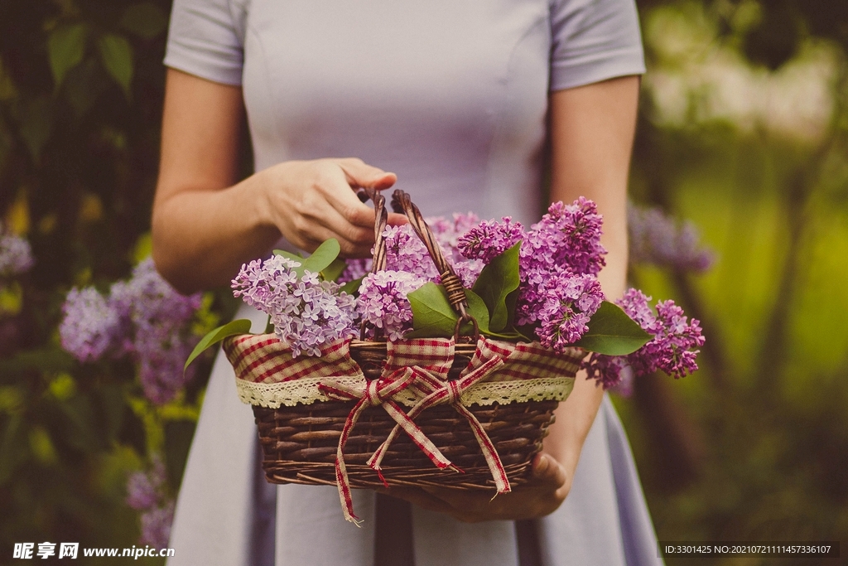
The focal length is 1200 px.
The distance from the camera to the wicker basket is 1.02m.
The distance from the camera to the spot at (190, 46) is 1.33m.
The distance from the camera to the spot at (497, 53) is 1.27m.
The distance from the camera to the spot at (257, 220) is 1.20m.
